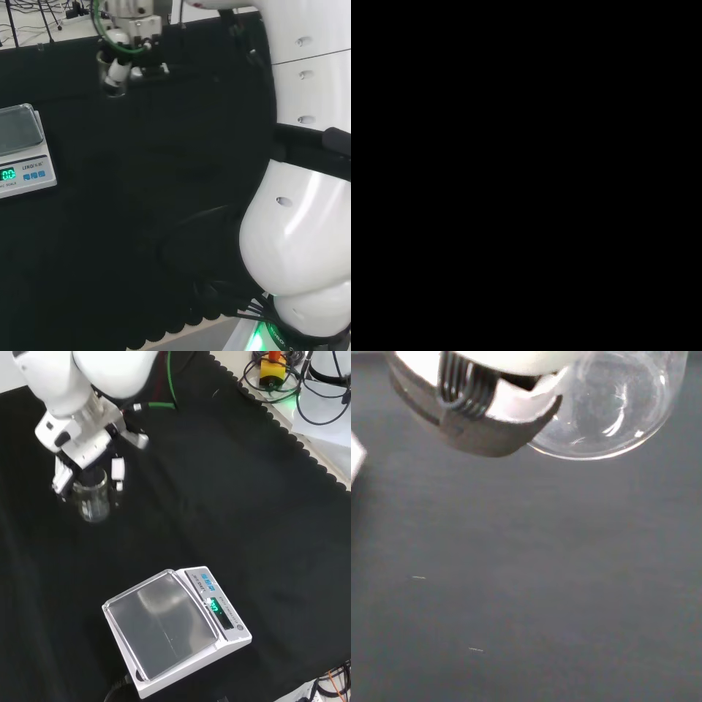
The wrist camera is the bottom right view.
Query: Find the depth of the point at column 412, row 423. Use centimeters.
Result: Close to 34.3cm.
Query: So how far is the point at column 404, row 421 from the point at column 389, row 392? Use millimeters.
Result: Straight line: 40mm.
